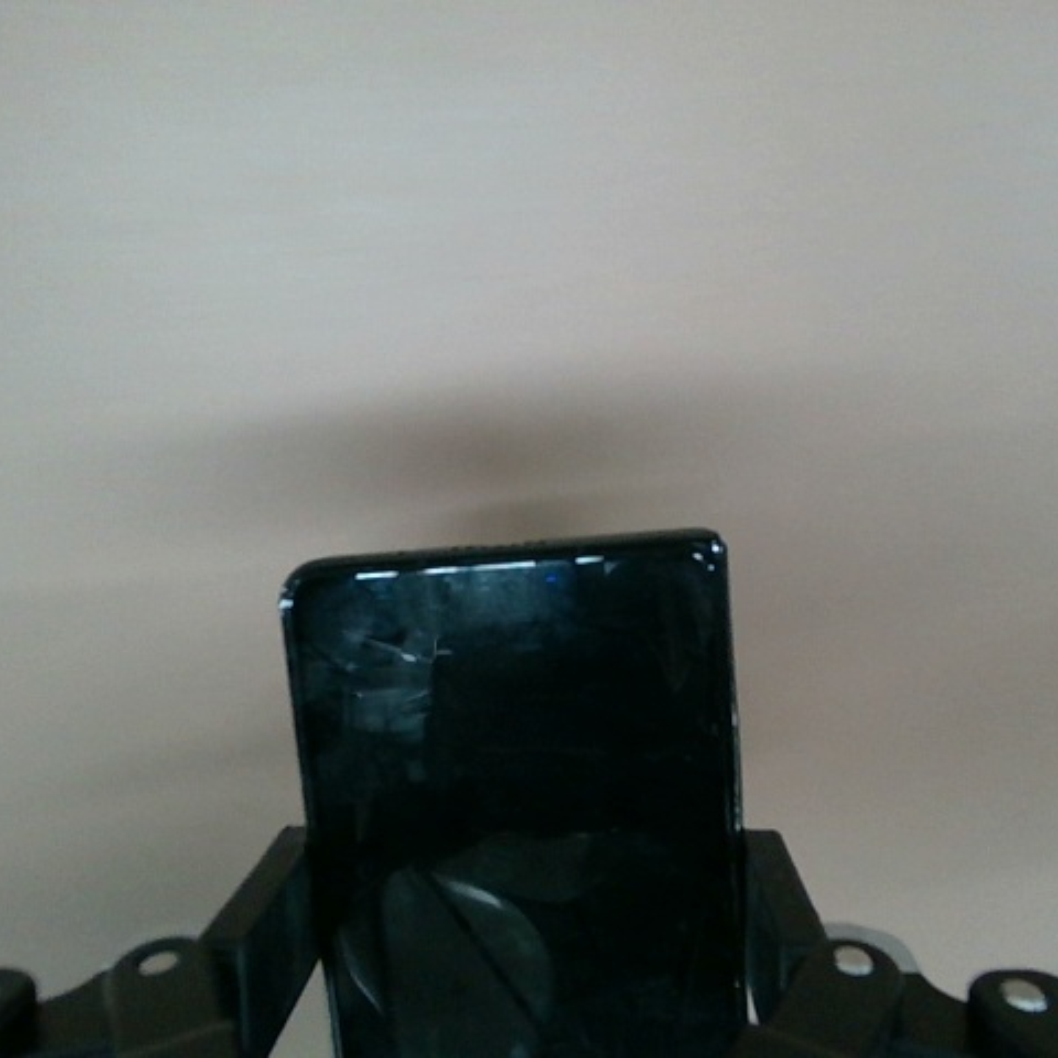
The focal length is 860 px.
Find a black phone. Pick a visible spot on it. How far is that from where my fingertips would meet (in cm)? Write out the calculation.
Where the fingertips would meet: at (530, 861), depth ≈ 16.4 cm
Black phone: at (516, 710), depth ≈ 13.6 cm
Ahead = object depth - fingertip depth = 13.6 - 16.4 = -2.8 cm
Right of the fingertips ≈ 0.0 cm
Down from the fingertips ≈ -3.5 cm
Straight-line distance = √(ahead² + right² + down²) = √((-2.8)² + 0.0² + (-3.5)²) = 4.5 cm
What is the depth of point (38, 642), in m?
0.237
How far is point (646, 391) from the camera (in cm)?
24.6
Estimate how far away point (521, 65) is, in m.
0.220
